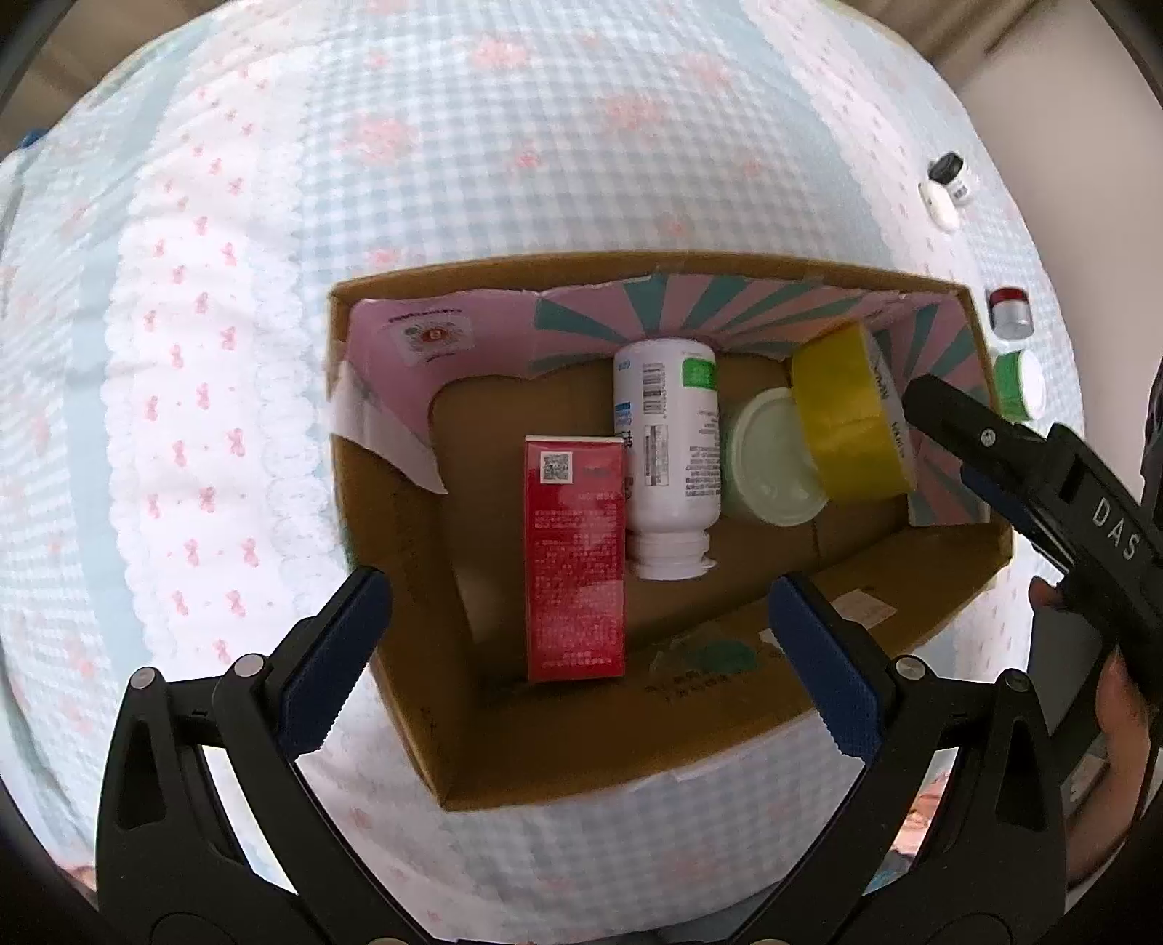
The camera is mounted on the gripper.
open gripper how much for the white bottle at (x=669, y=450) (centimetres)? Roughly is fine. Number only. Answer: 4
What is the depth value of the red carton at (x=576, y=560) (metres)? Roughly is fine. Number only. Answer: 0.17
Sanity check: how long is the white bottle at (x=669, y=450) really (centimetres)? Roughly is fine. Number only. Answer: 10
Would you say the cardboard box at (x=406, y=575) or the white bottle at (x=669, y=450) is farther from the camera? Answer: white bottle
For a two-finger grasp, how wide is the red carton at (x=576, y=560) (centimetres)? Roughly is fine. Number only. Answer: 4
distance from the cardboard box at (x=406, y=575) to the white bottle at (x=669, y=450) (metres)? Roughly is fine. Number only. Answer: 0.11
